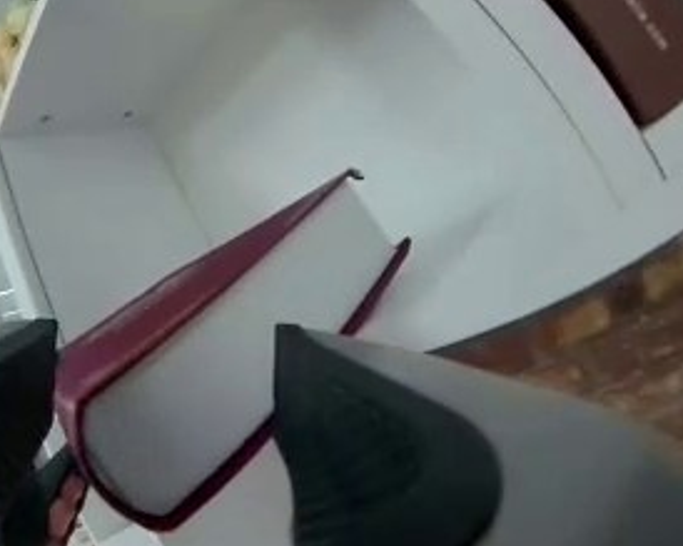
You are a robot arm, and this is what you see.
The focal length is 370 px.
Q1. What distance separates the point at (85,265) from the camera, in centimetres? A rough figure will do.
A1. 35 centimetres

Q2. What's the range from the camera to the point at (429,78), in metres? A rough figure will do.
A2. 0.33 metres

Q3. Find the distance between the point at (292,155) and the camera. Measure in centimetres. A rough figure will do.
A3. 41 centimetres

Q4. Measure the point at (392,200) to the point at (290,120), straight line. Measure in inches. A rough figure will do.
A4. 5 inches

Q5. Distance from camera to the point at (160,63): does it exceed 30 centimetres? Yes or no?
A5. yes

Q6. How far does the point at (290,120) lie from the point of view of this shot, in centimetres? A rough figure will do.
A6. 40 centimetres

